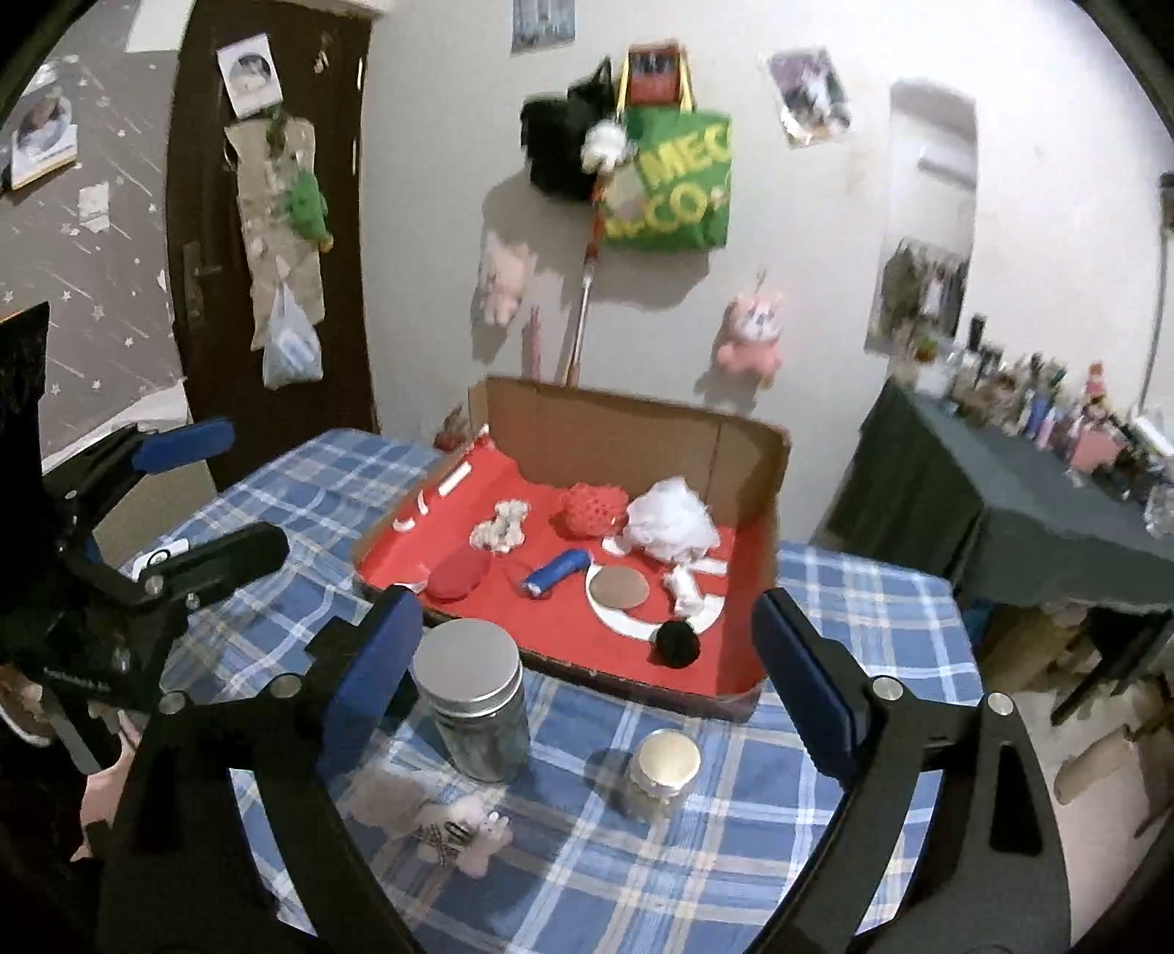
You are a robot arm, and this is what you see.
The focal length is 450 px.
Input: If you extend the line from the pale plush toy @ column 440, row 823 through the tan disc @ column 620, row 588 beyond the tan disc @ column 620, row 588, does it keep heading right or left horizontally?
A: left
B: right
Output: B
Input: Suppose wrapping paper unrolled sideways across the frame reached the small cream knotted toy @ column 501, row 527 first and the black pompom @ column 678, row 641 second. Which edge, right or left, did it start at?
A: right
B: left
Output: B
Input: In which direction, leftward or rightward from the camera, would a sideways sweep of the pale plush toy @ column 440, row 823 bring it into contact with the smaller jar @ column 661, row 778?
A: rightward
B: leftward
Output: A
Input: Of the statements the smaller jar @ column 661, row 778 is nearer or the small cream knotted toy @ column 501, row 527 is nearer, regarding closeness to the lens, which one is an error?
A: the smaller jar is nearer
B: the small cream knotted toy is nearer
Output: B
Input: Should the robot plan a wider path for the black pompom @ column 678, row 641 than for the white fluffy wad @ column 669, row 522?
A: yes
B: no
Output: B
